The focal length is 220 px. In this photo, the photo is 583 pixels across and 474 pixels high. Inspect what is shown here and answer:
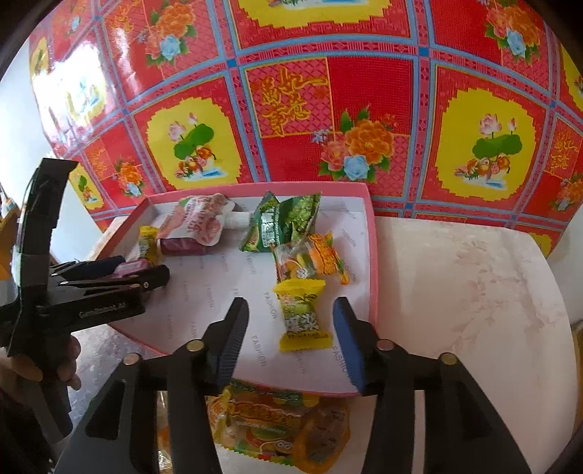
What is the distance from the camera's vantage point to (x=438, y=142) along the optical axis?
0.471 ft

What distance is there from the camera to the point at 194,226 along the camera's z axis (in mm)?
190

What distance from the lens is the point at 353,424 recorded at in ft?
0.308

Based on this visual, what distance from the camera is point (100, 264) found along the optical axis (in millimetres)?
174

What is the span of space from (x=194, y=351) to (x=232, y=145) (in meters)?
0.184

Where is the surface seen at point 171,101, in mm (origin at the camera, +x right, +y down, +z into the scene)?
(-118, -140, 163)

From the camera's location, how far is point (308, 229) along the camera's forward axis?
174 mm

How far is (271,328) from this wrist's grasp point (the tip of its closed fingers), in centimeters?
3.1

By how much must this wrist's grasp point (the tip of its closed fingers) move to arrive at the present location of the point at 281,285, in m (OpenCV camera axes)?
(-0.008, -0.011, 0.012)

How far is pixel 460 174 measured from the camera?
0.156 meters

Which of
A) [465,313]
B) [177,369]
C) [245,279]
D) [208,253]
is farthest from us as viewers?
[208,253]

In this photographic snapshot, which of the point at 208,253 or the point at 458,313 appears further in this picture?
the point at 208,253

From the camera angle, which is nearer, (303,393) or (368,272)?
(303,393)

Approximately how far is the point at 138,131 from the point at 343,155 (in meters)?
0.229

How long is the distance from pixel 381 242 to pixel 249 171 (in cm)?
14.4

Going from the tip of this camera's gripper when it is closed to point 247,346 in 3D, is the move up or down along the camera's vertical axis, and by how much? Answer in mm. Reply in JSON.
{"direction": "down", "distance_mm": 33}

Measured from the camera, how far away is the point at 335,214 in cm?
21.1

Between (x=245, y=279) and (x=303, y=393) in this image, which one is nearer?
(x=303, y=393)

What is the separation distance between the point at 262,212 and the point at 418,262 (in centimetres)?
13.9

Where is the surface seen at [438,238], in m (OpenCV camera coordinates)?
(0.136, -0.005, 0.175)

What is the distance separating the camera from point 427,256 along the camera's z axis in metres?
0.165

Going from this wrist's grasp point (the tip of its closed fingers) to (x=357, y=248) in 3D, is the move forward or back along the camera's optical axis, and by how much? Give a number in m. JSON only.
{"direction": "forward", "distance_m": 0.050}

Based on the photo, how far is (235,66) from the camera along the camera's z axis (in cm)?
13.5

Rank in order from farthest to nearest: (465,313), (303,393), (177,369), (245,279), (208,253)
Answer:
(208,253) > (245,279) > (465,313) > (303,393) > (177,369)

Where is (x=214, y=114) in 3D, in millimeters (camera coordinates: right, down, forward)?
(-70, -119, 172)

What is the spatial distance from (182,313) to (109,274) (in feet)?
0.372

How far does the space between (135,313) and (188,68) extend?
20.8 centimetres
